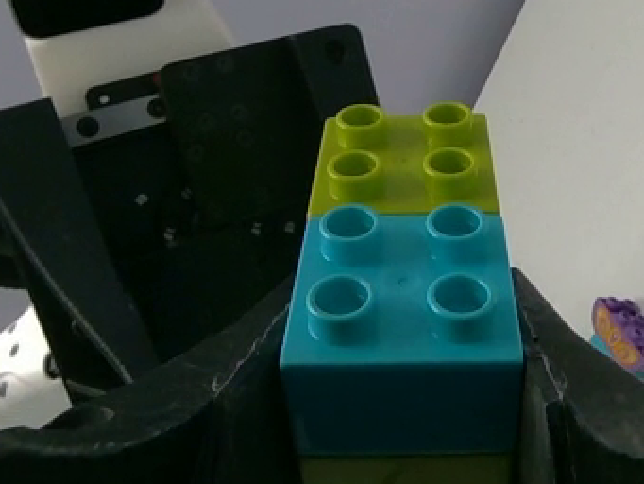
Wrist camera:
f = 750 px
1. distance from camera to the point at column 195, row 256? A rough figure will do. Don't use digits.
Twenty-three centimetres
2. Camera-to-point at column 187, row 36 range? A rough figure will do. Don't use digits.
Twenty-three centimetres
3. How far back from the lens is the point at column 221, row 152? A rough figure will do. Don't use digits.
Twenty-three centimetres
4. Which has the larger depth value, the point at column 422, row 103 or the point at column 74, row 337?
The point at column 422, row 103
